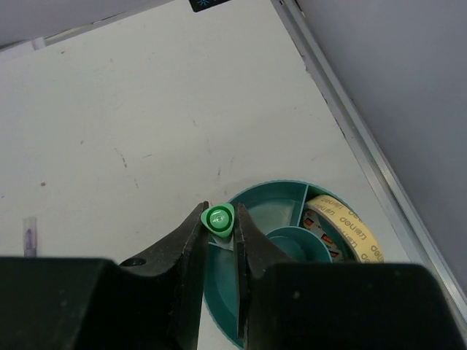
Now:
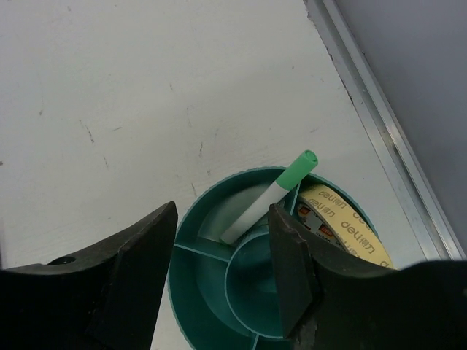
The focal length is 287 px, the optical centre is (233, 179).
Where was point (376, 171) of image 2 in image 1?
[367, 193]
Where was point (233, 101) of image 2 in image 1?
[246, 135]
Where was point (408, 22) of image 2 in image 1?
[385, 76]
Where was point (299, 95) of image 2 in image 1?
[301, 130]
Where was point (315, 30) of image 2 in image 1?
[312, 81]
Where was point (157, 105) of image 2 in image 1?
[182, 137]
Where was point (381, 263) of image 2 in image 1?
[372, 247]
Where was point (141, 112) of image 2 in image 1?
[169, 142]
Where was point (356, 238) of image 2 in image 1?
[351, 228]
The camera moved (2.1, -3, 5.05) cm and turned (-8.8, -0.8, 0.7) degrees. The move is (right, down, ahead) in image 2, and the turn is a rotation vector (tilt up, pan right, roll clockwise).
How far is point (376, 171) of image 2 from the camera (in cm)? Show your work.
Match in image 1: (367, 193)
Lens distortion: small
Corrected for the turn = (367, 193) rotated by (8.8, 0.8, -0.7) degrees = (372, 147)
Shift in y = 147 − 171 = -24 px
Pixels from centre = 147 − 179 = -32 px
Depth = (focal length × move down − pixels from centre × move ahead) / shift = (287 × (-3) − (-32) × 5.05) / (-24) = (-861 − (-161.6)) / (-24) = -699.4 / (-24) = 29.1 cm
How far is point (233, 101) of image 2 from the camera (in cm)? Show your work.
Match in image 1: (246, 135)
Lens distortion: small
Corrected for the turn = (246, 135) rotated by (8.8, 0.8, -0.7) degrees = (250, 88)
Shift in x = 250 − 233 = 17 px
Pixels from centre = 250 − 233 = 17 px
Depth = (focal length × move right − pixels from centre × move ahead) / shift = (287 × 2.1 − 17 × 5.05) / 17 = (602.7 − 85.85) / 17 = 516.85 / 17 = 30.4 cm
